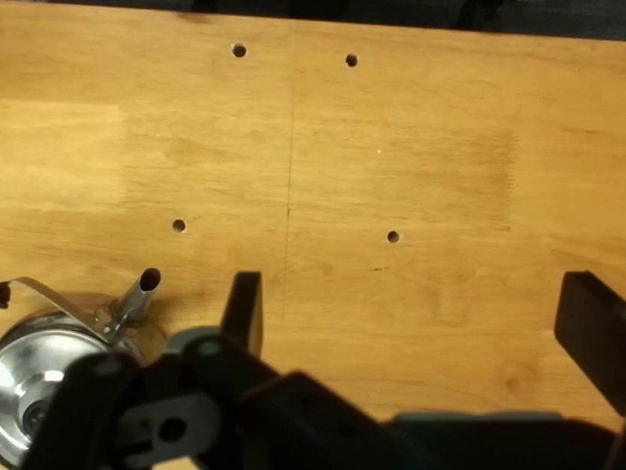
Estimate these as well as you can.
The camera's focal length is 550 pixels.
What is the Euclidean distance between pixel (551,428) and the teapot at (134,304)?
(A) 66.7cm
(B) 31.2cm
(C) 97.4cm
(D) 45.6cm
(B) 31.2cm
What is the Euclidean distance between pixel (315,316) and pixel (98,341)?
(A) 15.3cm
(B) 7.2cm
(C) 32.7cm
(D) 69.9cm
(A) 15.3cm
What is the Euclidean distance between pixel (510,86) and pixel (506,7)?
(A) 5.4cm
(B) 9.3cm
(A) 5.4cm
What is the Euclidean distance between pixel (270,151) and pixel (237,275)?
(A) 51.5cm
(B) 25.7cm
(B) 25.7cm
From the camera's point of view, which is nearer: pixel (551,428) or pixel (98,341)?
(A) pixel (551,428)
(B) pixel (98,341)
(A) pixel (551,428)
Could you estimate how far the teapot at (134,304) is from the camera?
(A) 19.3cm
(B) 36.3cm
(B) 36.3cm
